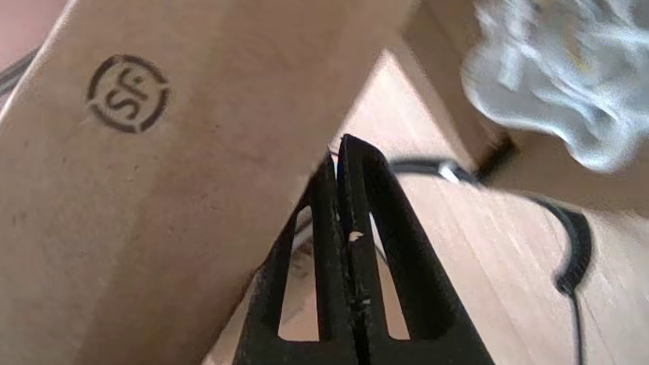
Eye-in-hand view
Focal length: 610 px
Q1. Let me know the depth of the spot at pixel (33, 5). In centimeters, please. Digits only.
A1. 136.4

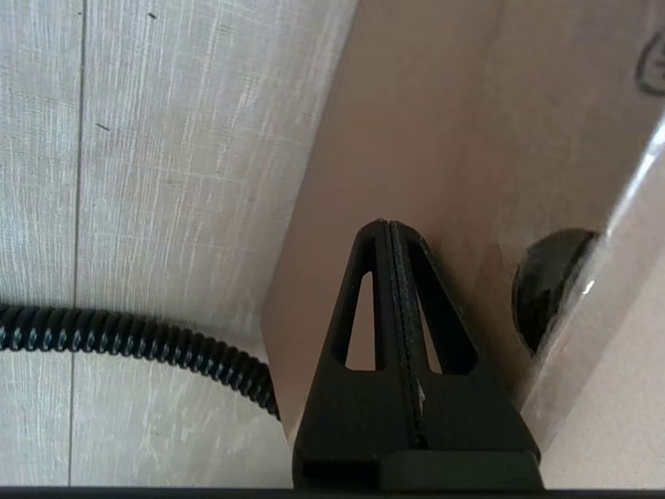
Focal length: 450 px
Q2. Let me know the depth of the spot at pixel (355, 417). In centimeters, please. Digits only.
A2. 7.5

